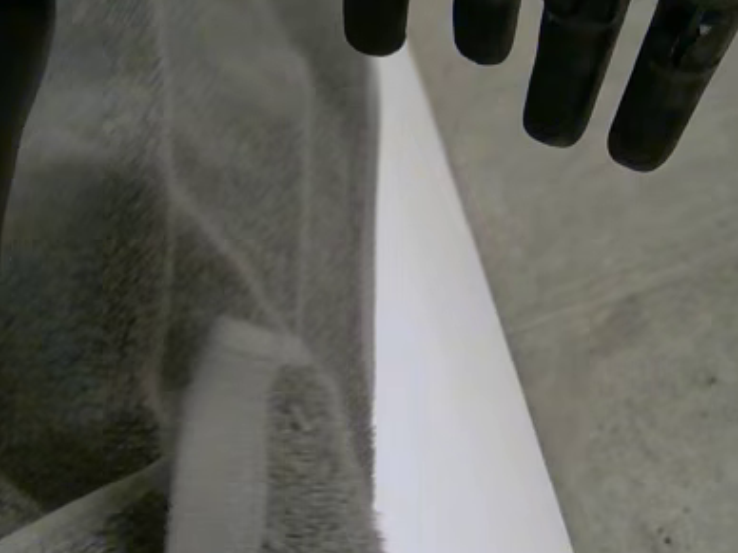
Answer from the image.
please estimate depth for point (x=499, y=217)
Somewhere near 0.732 m.
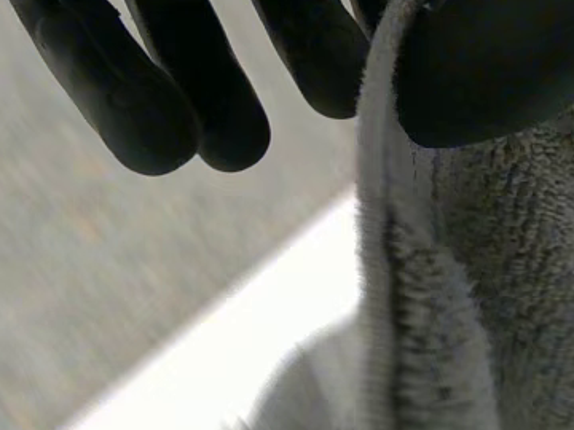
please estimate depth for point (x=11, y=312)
Somewhere near 0.625 m.
